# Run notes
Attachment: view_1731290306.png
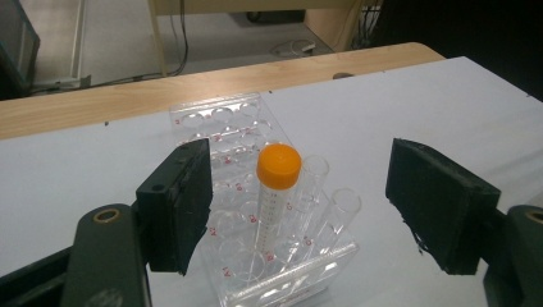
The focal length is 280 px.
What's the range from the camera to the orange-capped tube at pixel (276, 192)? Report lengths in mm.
135 mm
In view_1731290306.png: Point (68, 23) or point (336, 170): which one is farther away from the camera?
point (68, 23)
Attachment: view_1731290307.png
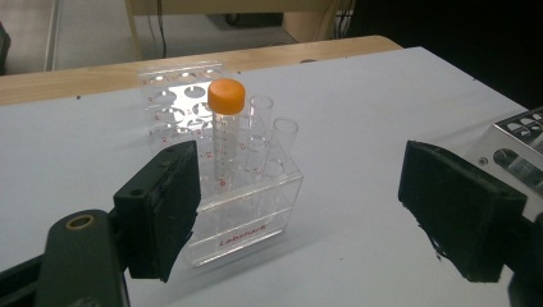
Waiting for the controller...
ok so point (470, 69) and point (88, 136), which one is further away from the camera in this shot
point (470, 69)
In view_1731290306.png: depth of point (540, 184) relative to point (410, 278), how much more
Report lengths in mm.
86 mm
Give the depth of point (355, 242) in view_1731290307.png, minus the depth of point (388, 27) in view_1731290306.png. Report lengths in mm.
-1099 mm
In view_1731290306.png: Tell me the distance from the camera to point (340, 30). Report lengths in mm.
1818 mm
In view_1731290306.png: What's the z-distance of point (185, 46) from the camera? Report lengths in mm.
1763 mm
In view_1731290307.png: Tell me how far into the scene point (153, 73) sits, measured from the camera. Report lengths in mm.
243 mm
